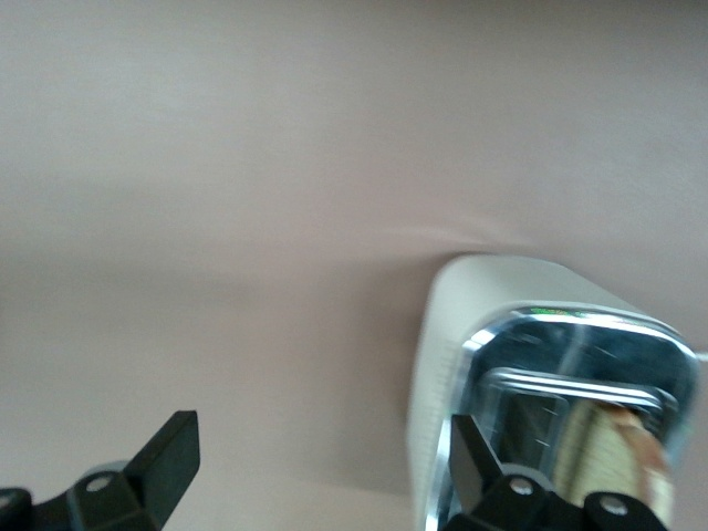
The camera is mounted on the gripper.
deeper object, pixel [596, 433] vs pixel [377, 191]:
pixel [377, 191]
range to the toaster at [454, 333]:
300 mm
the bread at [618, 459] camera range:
252 mm
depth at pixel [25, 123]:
424 mm
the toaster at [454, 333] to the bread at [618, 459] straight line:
121 mm
